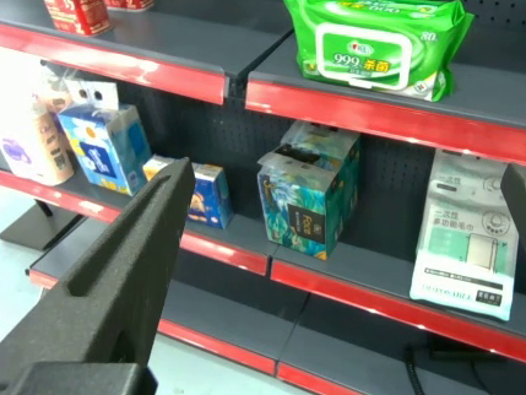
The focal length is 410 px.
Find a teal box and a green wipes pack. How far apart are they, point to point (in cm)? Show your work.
Teal box: at (104, 131), depth ≈ 78.3 cm
Green wipes pack: at (377, 41), depth ≈ 45.0 cm
Difference across the image ≈ 48.6 cm
Depth difference = 78.3 − 45.0 = 33.3 cm
Total distance = √(difference across the image² + depth difference²) = √(48.6² + 33.3²) = 58.9 cm
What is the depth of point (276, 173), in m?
0.688
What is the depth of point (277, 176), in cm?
68.8
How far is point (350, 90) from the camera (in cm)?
50.3
